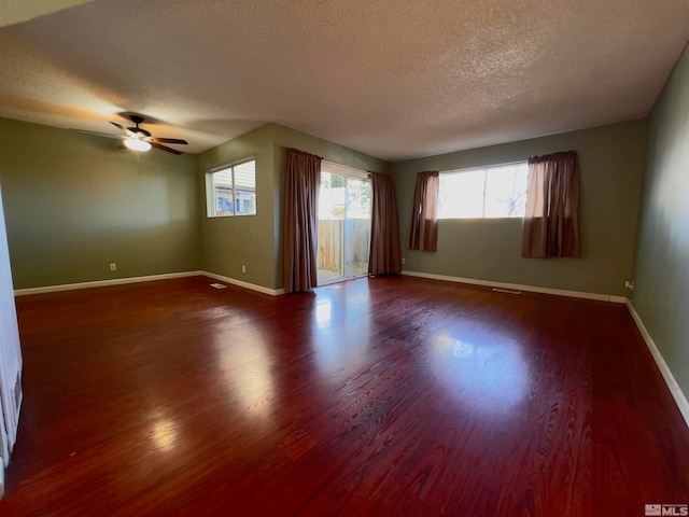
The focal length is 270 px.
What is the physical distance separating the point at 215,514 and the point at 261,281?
140 inches

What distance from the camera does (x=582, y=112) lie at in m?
3.38

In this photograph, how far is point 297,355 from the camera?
222 cm

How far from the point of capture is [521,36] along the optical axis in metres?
2.04

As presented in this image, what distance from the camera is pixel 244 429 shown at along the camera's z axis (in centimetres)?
141

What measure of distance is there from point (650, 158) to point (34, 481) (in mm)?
5638

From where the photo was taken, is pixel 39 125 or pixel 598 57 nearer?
pixel 598 57

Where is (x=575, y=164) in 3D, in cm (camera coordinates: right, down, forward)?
(340, -139, 402)

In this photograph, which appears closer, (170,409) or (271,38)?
(170,409)

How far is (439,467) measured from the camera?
3.91 ft

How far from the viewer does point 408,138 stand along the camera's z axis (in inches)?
176

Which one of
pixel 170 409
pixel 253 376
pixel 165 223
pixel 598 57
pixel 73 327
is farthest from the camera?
pixel 165 223

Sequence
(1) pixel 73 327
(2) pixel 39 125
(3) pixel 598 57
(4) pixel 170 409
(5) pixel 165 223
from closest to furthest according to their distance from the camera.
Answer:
(4) pixel 170 409, (3) pixel 598 57, (1) pixel 73 327, (2) pixel 39 125, (5) pixel 165 223

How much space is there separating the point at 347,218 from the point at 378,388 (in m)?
3.93

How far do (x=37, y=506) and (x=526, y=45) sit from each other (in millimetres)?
3816

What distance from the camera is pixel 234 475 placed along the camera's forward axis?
114 centimetres

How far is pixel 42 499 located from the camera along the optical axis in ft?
3.38

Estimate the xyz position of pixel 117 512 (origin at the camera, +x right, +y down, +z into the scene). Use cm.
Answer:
(-82, 91, 99)

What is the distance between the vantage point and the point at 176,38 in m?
2.10

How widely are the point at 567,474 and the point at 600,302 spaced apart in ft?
12.7

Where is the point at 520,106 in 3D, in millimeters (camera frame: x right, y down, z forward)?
(2077, -1797, 3223)

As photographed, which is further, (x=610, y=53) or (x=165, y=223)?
(x=165, y=223)

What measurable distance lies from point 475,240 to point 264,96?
417 cm
